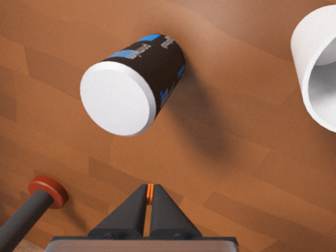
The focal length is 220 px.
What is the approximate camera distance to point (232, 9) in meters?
0.223

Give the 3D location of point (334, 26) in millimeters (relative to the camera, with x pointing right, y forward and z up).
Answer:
(95, 125, 57)

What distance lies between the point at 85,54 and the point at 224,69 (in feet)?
0.603

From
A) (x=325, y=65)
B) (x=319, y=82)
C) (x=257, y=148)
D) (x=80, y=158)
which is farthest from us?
(x=80, y=158)

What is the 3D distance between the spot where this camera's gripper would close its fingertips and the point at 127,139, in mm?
207

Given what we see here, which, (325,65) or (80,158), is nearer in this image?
(325,65)

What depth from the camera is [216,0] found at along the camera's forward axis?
223 mm

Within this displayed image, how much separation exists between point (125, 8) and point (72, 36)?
8.6 centimetres

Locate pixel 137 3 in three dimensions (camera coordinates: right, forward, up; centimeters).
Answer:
(-3.4, 24.4, 13.7)

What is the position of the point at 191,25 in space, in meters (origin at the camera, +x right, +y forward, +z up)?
(0.026, 0.241, 0.111)

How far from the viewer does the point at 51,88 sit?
34.3 centimetres

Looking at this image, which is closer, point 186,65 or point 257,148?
point 186,65

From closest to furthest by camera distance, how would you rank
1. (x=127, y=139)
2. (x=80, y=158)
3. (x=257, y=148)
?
(x=257, y=148) → (x=127, y=139) → (x=80, y=158)

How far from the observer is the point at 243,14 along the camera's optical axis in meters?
0.223

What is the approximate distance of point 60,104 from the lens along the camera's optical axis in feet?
1.167

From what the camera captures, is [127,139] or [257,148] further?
[127,139]

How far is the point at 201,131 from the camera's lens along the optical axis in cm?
31.0

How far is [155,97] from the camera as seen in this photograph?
16.7 cm

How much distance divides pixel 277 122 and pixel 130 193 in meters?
0.297

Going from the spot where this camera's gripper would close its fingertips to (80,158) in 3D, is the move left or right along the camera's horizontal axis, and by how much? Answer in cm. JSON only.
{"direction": "left", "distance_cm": 15.3}

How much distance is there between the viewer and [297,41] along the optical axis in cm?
18.4

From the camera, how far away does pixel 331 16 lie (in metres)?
0.144

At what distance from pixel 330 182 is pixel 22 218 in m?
0.522

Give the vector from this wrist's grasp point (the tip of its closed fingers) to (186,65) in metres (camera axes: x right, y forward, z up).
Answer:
(0.035, 0.108, 0.118)

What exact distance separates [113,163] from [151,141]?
0.325ft
